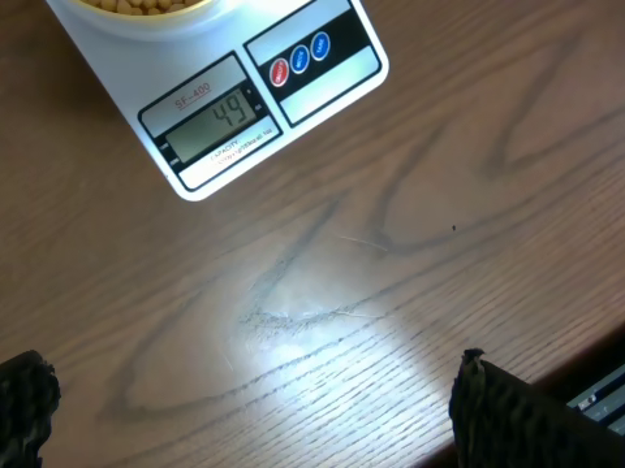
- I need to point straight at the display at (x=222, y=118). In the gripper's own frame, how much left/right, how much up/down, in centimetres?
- 2.1 cm left / 2.4 cm up
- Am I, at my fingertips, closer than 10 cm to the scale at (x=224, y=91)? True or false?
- false
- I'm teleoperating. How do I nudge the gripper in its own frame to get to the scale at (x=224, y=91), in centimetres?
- 1.9 cm left / 3.9 cm up / 18.5 cm forward
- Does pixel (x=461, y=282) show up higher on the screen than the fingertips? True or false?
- true
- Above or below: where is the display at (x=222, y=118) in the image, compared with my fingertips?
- above
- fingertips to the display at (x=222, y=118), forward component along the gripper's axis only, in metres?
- 0.183 m
